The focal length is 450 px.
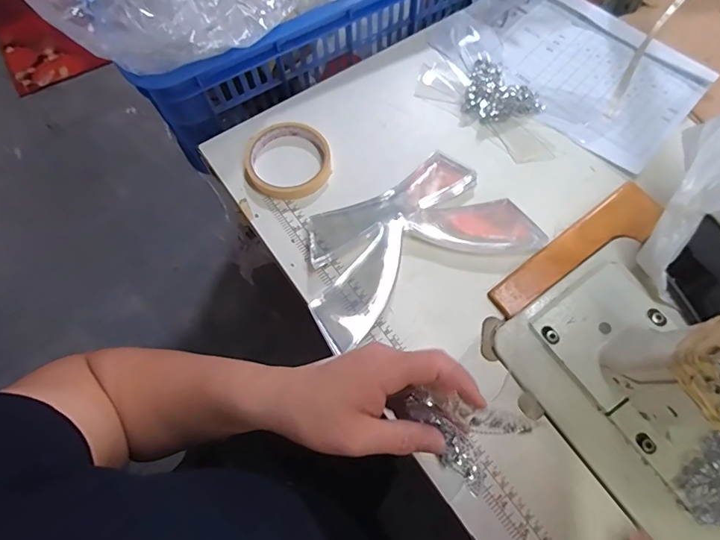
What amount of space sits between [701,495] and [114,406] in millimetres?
446

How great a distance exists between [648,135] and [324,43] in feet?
1.30

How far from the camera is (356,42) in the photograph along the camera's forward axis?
1.884 ft

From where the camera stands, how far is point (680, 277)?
501mm

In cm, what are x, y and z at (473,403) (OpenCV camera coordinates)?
(7.1, 8.2, 27.6)

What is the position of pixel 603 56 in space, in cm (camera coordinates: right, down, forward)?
(30.4, -26.5, 54.6)

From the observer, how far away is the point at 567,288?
0.42 m

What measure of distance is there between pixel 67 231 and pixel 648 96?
4.684 ft

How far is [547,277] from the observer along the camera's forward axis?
429 millimetres

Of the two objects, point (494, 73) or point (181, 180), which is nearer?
point (494, 73)

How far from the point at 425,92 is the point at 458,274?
228 millimetres

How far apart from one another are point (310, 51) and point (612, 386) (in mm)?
492

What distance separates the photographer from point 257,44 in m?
0.48

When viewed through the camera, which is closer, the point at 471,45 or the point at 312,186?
the point at 312,186

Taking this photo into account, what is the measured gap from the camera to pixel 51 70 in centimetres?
150.1

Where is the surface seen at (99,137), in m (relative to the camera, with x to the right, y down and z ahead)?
(-0.797, -0.407, 1.431)

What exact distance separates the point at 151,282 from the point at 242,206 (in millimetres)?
879

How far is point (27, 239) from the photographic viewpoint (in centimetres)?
134.4

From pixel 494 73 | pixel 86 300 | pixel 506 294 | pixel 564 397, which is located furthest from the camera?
pixel 86 300

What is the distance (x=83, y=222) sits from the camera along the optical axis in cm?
132.5

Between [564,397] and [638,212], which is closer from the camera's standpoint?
[564,397]

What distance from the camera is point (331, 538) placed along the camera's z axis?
0.56 meters

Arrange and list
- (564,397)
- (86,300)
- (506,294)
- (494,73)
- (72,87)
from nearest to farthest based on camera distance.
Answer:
1. (564,397)
2. (506,294)
3. (494,73)
4. (86,300)
5. (72,87)
